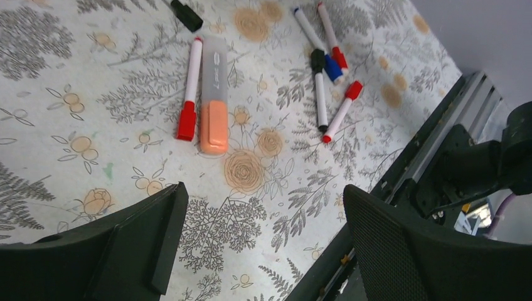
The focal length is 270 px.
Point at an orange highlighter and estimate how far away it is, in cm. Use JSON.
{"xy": [215, 114], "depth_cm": 23.3}
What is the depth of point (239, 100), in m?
0.27
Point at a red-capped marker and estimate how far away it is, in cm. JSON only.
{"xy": [355, 88], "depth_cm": 33.6}
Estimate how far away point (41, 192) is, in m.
0.18
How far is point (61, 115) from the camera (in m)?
0.20
